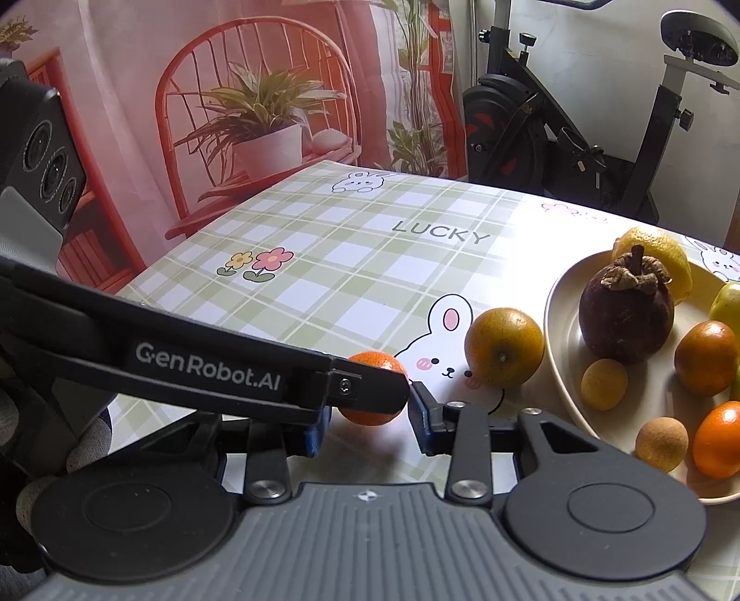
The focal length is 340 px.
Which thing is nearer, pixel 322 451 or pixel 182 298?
pixel 322 451

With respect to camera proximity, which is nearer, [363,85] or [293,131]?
[293,131]

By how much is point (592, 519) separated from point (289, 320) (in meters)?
0.231

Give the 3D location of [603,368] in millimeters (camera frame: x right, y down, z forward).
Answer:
(118, 31, 142)

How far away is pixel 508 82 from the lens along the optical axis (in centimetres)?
83.9

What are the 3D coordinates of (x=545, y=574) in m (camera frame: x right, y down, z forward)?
(0.026, 0.039, 0.033)

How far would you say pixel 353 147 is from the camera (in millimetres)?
696

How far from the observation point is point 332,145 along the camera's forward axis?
0.653m

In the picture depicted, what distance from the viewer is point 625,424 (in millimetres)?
133

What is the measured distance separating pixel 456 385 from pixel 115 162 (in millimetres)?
608

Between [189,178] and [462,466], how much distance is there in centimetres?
64.0

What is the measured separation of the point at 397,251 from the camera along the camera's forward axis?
0.967 ft

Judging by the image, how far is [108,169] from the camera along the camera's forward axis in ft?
1.402

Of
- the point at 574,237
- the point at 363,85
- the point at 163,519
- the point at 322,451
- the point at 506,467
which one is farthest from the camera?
the point at 363,85

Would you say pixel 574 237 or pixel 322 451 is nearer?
pixel 322 451

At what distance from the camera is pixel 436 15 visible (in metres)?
0.726

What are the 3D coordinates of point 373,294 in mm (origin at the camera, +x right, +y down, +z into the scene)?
(4, -9, 256)

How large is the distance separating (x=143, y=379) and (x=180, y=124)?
60.9 cm

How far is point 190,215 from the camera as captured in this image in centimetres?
56.8

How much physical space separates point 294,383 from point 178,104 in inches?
24.30

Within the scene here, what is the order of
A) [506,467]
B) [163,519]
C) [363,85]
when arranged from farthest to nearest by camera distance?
[363,85], [506,467], [163,519]

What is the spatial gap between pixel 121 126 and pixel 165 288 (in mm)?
357

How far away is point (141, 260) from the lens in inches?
20.98
